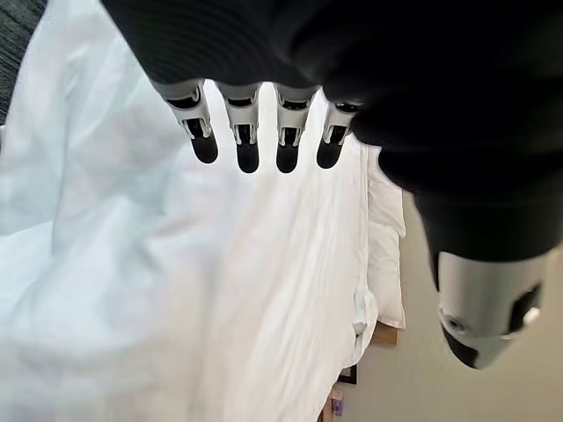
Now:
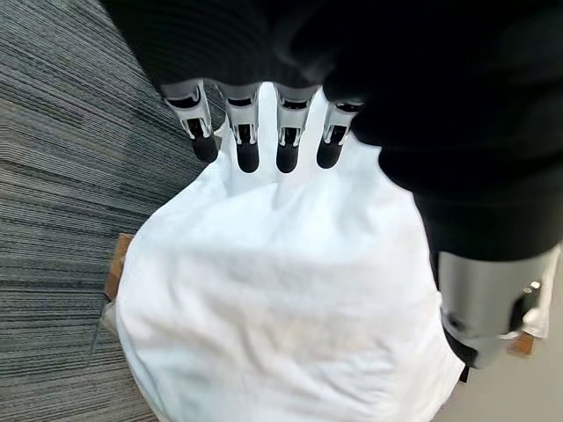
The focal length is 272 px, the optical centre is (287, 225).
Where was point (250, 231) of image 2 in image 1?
[8, 289]
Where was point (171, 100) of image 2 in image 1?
on the gripper
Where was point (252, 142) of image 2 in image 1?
on the gripper
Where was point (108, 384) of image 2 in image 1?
out of view
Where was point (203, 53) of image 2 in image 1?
on the gripper
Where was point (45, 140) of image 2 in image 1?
out of view
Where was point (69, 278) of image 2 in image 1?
out of view
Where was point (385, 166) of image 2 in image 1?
on the gripper
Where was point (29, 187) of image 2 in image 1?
out of view
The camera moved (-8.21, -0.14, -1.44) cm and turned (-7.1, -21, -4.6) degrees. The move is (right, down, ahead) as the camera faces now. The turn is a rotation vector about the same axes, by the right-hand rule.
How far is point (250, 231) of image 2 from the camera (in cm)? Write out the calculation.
Same point in image 1: (8, 289)
Lens distortion: small
Without the rotation = (8, 289) rotated by (7.1, 21, 4.6) degrees = (162, 230)
Shift in x = 162 - 250 = -88 px
Pixels from centre = 162 - 287 = -125 px
Depth = (focal length · move right - pixels from centre · move ahead) / shift = (272 · (-8.21) - (-125) · (-1.44)) / (-88) = (-2233.12 - 180) / (-88) = -2413.12 / (-88) = 27.4 cm
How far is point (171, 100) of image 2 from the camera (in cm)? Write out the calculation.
Same point in image 1: it moves with the camera, so can't triangulate
Depth by eye ≈ 11.4 cm
